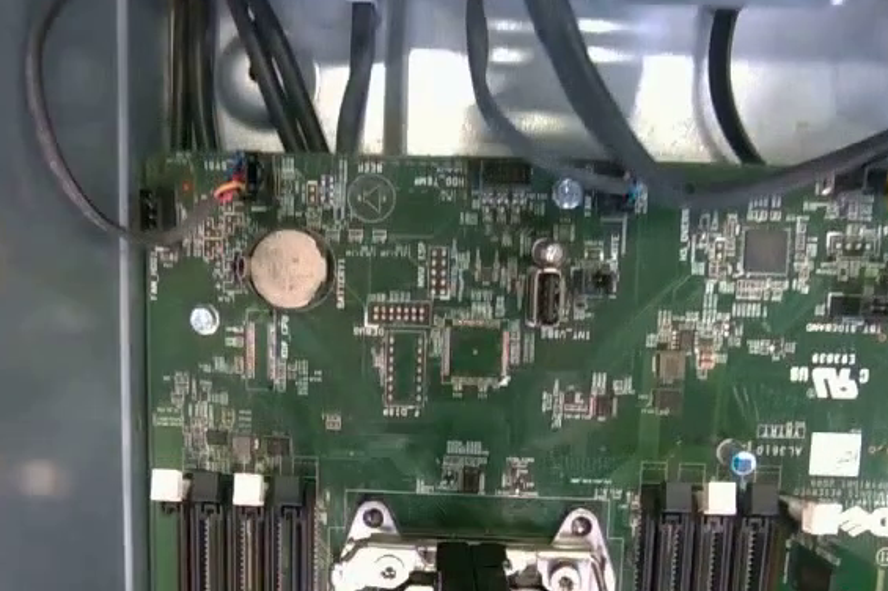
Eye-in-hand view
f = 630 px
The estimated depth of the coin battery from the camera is 6 inches.
